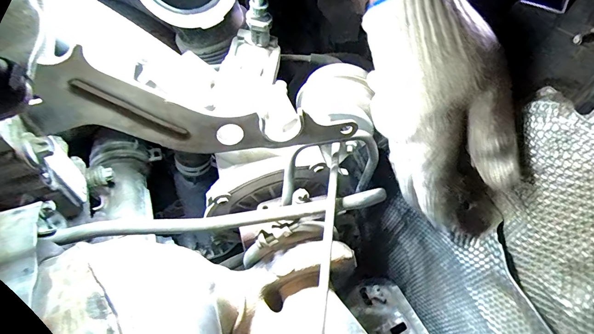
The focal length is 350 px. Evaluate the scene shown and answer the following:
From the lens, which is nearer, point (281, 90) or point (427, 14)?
point (427, 14)

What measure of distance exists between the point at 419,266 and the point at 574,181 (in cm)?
21.1

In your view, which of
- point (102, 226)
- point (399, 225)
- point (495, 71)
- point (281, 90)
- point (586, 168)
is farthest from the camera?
point (399, 225)

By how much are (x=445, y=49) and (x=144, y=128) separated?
18.7cm

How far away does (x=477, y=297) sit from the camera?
28.9 centimetres

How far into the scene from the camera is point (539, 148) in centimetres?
20.9

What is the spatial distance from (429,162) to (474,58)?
0.069 meters

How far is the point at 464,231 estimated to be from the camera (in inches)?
11.30

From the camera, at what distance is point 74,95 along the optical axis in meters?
0.184

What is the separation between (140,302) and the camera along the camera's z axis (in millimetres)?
192

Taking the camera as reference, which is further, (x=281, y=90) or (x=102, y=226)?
(x=281, y=90)

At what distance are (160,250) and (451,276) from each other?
0.823 ft

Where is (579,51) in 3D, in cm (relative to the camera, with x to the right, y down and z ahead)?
(15.4, -6.3, 19.1)

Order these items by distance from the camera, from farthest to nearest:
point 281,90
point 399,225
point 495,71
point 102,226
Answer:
1. point 399,225
2. point 281,90
3. point 102,226
4. point 495,71

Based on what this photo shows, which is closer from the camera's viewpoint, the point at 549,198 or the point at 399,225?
the point at 549,198

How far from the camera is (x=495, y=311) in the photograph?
272mm

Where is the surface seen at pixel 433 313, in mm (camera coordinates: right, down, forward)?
(144, 154, 371)

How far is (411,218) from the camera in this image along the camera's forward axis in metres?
0.365

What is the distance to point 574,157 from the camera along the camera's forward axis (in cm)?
19.1

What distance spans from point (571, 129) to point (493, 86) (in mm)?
46

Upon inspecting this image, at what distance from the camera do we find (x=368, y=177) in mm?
315

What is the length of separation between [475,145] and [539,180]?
0.139 feet

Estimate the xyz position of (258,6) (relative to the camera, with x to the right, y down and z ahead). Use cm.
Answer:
(-2.8, -11.4, 24.9)
